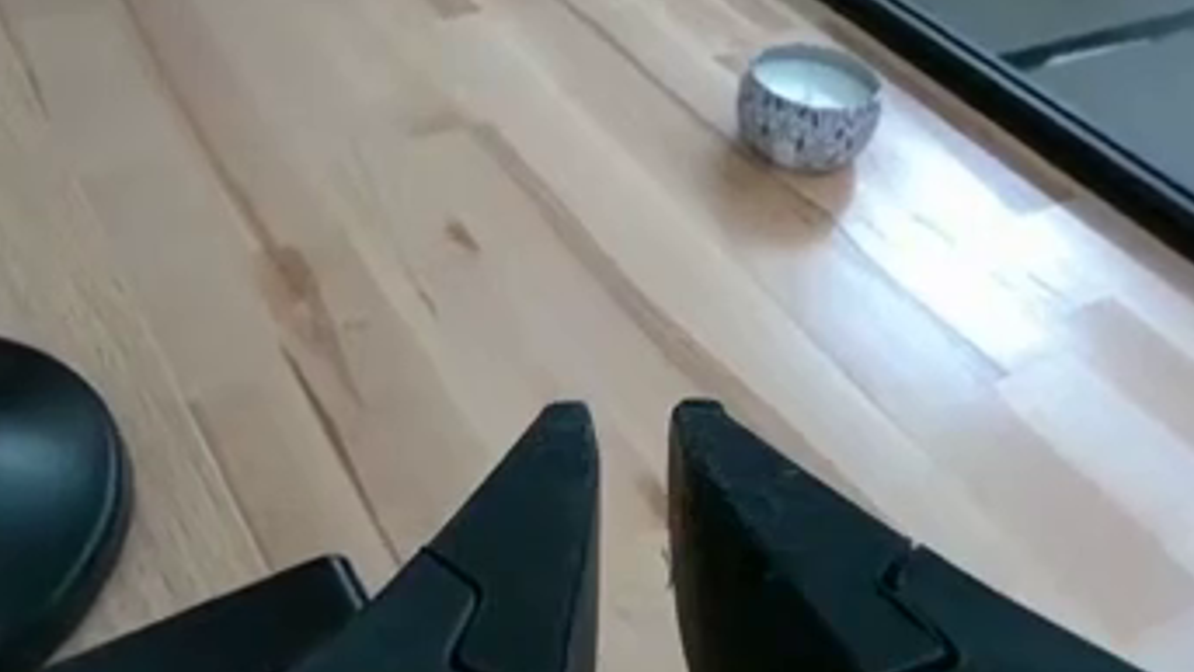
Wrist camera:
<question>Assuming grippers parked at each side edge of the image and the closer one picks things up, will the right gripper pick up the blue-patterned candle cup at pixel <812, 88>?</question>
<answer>yes</answer>
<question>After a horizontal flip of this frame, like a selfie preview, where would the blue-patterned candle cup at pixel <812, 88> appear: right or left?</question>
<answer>left</answer>
